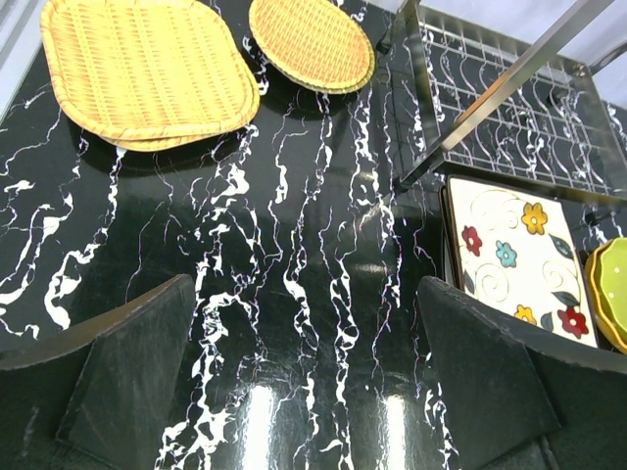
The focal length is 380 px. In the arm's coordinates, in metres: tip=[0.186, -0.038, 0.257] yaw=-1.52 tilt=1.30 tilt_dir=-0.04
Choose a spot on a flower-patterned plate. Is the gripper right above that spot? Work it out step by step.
Flower-patterned plate: at (512, 247)
Where the gripper would land: (225, 357)
Gap right in the image ≈ 0.339 m
Gap up in the image ≈ 0.146 m
Image right, in the arm's axes = (cos(yaw), sin(yaw)) = (cos(-1.52), sin(-1.52)) = (0.051, -0.999)
Image up, in the arm's axes = (-sin(yaw), cos(yaw)) = (0.999, 0.051)
Move = gap right × image right + gap up × image up = 0.339 × (0.051, -0.999) + 0.146 × (0.999, 0.051) = (0.163, -0.331) m
Target = tip + move = (0.186, -0.038) + (0.163, -0.331) = (0.349, -0.369) m
Length of the move = √(0.163² + (-0.331)²) = 0.369 m
Lined up (within 0.02 m)? 0.369 ≥ 0.02, so no
